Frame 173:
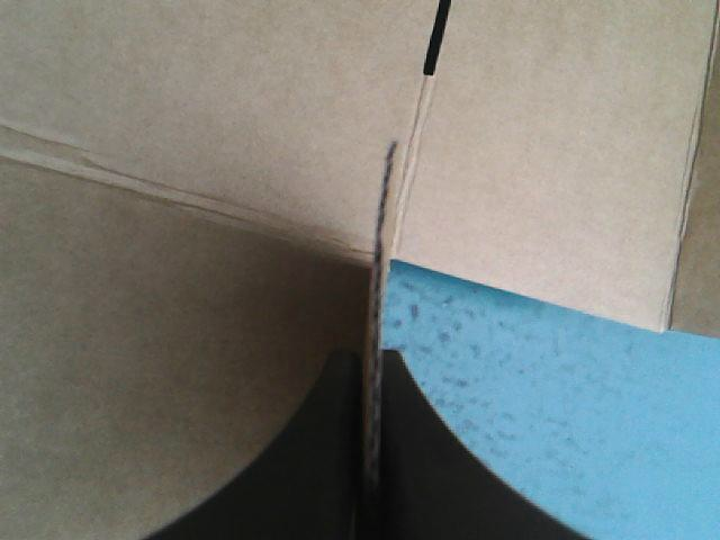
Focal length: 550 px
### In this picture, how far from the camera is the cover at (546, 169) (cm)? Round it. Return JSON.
{"value_cm": 24}

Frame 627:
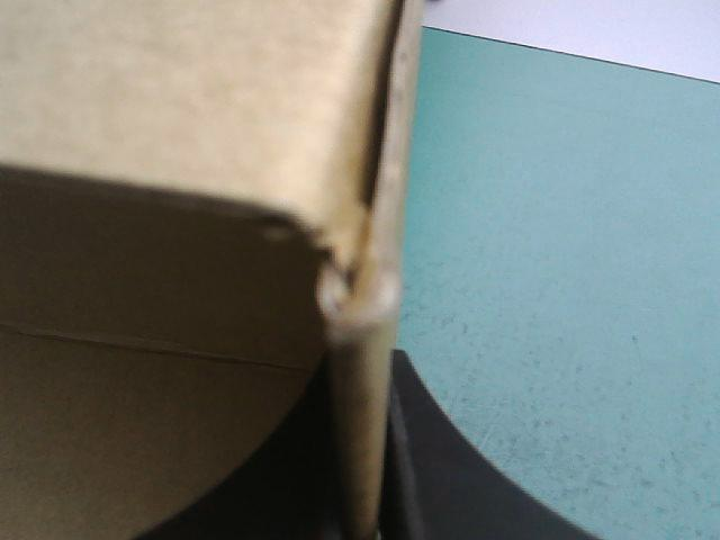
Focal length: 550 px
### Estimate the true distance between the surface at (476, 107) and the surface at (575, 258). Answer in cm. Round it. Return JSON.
{"value_cm": 13}

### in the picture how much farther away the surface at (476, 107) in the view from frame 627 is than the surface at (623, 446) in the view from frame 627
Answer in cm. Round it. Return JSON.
{"value_cm": 13}

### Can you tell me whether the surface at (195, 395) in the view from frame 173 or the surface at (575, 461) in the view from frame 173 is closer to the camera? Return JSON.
{"value": "surface at (195, 395) in the view from frame 173"}

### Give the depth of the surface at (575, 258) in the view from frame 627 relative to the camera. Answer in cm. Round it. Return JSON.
{"value_cm": 32}

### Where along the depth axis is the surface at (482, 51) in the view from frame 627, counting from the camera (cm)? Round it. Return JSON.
{"value_cm": 43}

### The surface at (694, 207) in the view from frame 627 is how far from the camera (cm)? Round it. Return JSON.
{"value_cm": 34}

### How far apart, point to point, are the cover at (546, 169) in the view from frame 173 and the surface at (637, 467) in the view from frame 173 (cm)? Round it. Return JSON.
{"value_cm": 14}

